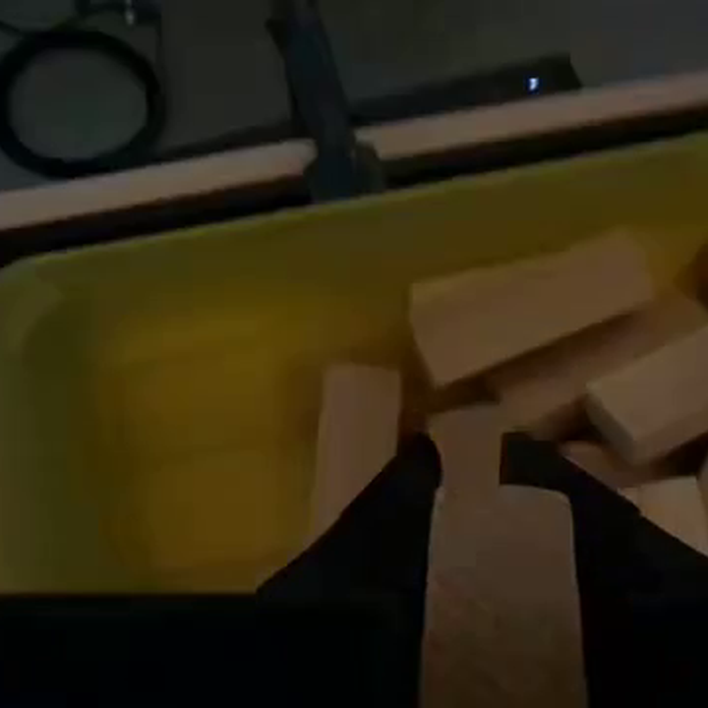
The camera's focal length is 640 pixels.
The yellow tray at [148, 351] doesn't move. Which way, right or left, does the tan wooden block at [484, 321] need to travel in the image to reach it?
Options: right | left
left
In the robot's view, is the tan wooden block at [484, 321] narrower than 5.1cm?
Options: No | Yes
Yes
